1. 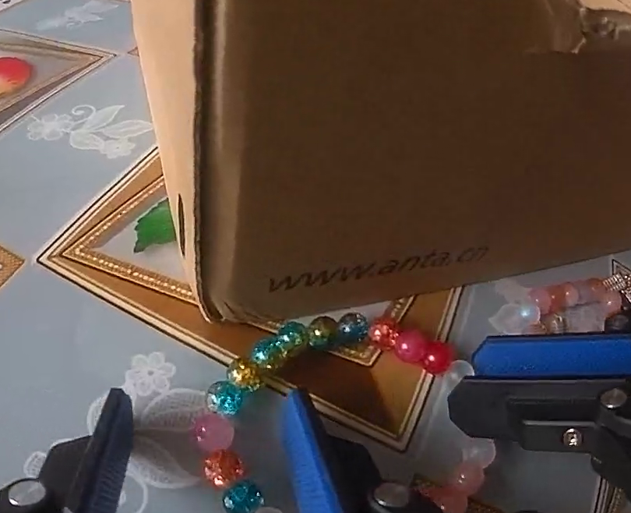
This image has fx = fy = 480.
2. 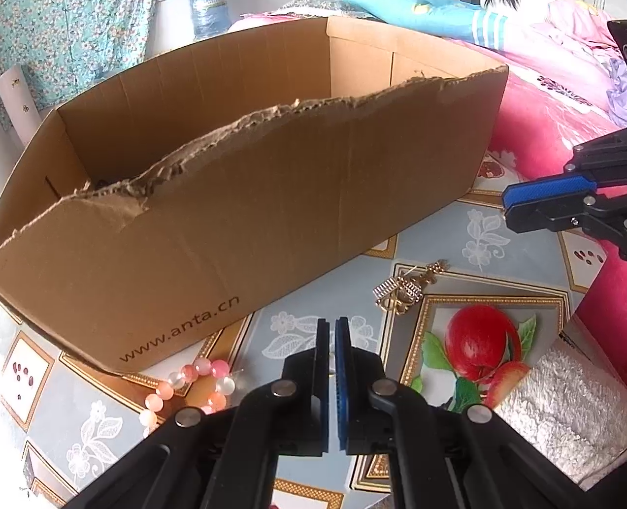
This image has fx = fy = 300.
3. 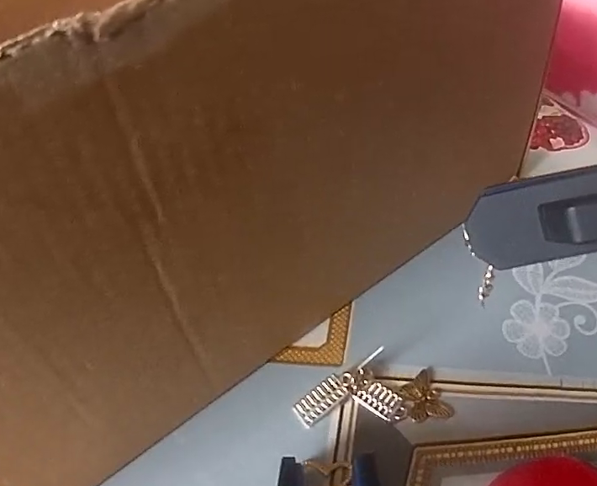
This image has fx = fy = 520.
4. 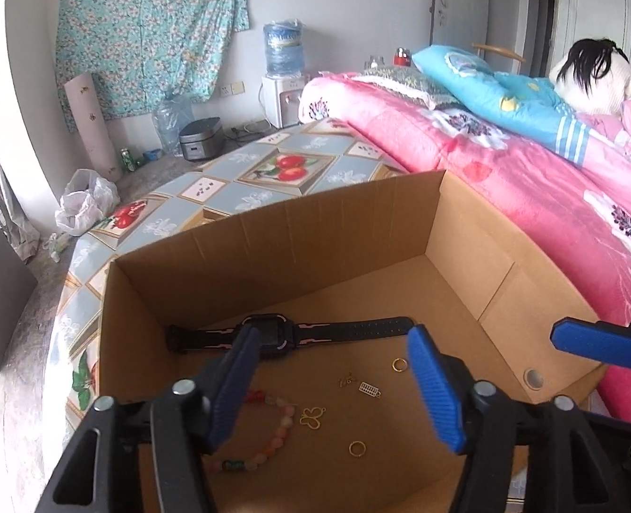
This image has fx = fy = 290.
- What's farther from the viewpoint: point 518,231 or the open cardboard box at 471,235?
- the open cardboard box at 471,235
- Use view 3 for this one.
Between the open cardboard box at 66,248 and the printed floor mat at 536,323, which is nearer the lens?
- the open cardboard box
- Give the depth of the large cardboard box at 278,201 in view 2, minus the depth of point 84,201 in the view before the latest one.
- 4.4 centimetres
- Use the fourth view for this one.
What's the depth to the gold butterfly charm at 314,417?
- 20.6 centimetres
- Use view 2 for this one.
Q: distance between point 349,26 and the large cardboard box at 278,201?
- 24.5 centimetres
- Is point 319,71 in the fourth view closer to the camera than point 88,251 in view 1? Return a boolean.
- false
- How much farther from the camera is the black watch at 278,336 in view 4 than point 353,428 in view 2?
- 17.5 centimetres
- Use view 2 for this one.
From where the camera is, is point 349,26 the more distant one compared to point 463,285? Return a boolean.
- true
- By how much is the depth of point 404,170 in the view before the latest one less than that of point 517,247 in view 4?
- 4.8 centimetres
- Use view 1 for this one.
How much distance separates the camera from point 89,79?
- 21.9 centimetres
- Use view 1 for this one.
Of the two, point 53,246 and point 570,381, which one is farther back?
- point 53,246
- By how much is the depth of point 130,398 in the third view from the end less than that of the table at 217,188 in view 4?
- 31.0 centimetres
